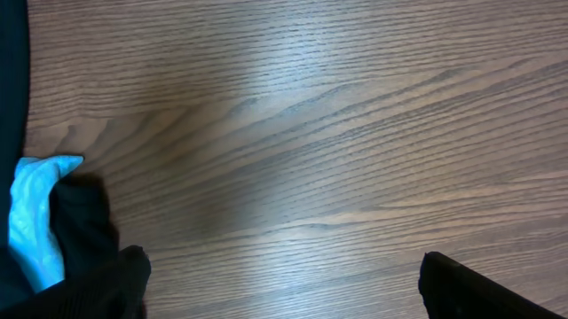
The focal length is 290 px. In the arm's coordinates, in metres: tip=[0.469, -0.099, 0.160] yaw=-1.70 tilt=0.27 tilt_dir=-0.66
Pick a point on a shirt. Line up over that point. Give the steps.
Shirt: pixel (35, 213)
Going straight down, the gripper lands at: (258, 156)
Offset right in the picture ≈ -0.175 m
Offset up in the picture ≈ -0.037 m
Picture right, in the arm's axes = (cos(yaw), sin(yaw)) = (cos(-1.70), sin(-1.70)) = (-0.129, -0.992)
Picture up, in the arm's axes = (-sin(yaw), cos(yaw)) = (0.992, -0.129)
Move = offset right × picture right + offset up × picture up = -0.175 × (-0.129, -0.992) + (-0.037) × (0.992, -0.129) = (-0.014, 0.178) m
New position = tip + move = (0.469, -0.099) + (-0.014, 0.178) = (0.455, 0.079) m
Distance to move = √((-0.014)² + 0.178²) = 0.179 m
Already lined up (within 0.02 m)? 0.179 ≥ 0.02, so no
